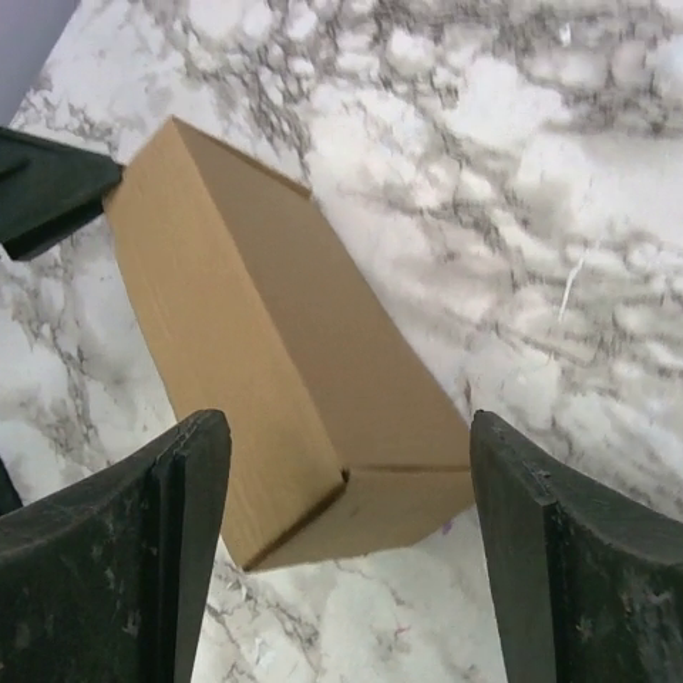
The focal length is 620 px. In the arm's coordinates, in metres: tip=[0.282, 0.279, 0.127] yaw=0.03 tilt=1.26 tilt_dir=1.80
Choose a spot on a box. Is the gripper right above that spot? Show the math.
Box: pixel (279, 347)
Going straight down, the gripper lands at: (511, 474)
Offset right in the picture ≈ -0.039 m
Offset up in the picture ≈ 0.032 m
Picture right, in the arm's axes = (cos(yaw), sin(yaw)) = (cos(0.03), sin(0.03)) = (1.000, 0.030)
Picture up, in the arm's axes = (-sin(yaw), cos(yaw)) = (-0.030, 1.000)
Move = offset right × picture right + offset up × picture up = -0.039 × (1.000, 0.030) + 0.032 × (-0.030, 1.000) = (-0.040, 0.031) m
Target = tip + move = (0.282, 0.279) + (-0.040, 0.031) = (0.242, 0.310) m
Length of the move = √((-0.040)² + 0.031²) = 0.051 m
Lined up (within 0.02 m)? 0.051 ≥ 0.02, so no
